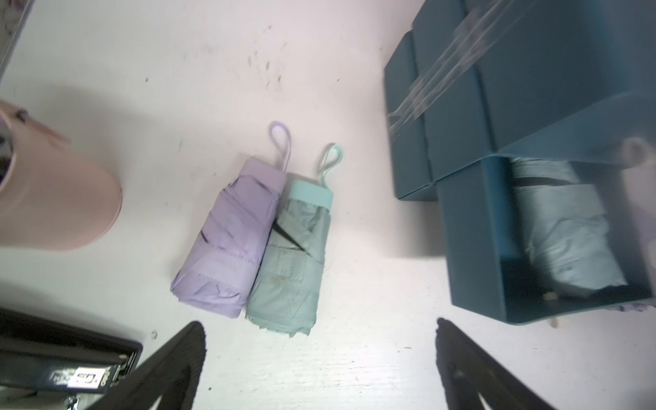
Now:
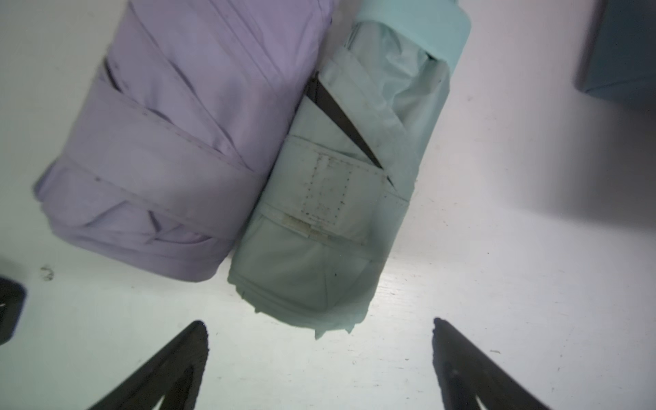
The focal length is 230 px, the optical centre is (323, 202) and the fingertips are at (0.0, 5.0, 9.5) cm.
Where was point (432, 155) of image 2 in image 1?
[337, 240]
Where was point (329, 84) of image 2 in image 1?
[280, 224]
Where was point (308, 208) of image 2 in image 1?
[277, 273]
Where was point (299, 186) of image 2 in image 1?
[273, 264]
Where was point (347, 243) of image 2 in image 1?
[296, 285]
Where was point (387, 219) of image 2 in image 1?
[312, 272]
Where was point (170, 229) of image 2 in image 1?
[223, 291]
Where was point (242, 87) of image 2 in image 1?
[248, 233]
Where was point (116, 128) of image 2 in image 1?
[206, 255]
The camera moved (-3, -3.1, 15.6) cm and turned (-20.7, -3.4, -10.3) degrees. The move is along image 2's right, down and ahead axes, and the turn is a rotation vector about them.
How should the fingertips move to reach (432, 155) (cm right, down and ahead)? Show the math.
Match in image 1: (337, 240)
Lens distortion: small
Without the rotation = (337, 240) rotated by (20.7, 3.4, 10.3) degrees = (351, 160)
Shift in x = 351 - 432 = -81 px
Pixels from centre = 351 - 323 = 28 px
Depth = (focal length × move right - pixels from centre × move ahead) / shift = (230 × (-3) - 28 × 15.6) / (-81) = (-690 - 436.8) / (-81) = -1126.8 / (-81) = 13.9 cm
Right of the camera ≈ 6.6 cm
Down from the camera ≈ -2.7 cm
From the fingertips = (right, down, depth) - fingertips = (6.6, -2.7, 13.9) - (0.0, 5.0, 9.5) = (6.6, -7.7, 4.4) cm
Would the fingertips close on that exact spot? no
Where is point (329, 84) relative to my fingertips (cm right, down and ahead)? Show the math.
Match in image 1: (280, 224)
Lens distortion: small, but non-square pixels can throw off triangulation
Depth by eye ≈ 9.9 cm
Right of the camera ≈ 0.3 cm
Down from the camera ≈ -4.8 cm
From the fingertips = (right, down, depth) - fingertips = (0.3, -4.8, 9.9) - (0.0, 5.0, 9.5) = (0.3, -9.8, 0.4) cm
Would the fingertips close on that exact spot? no
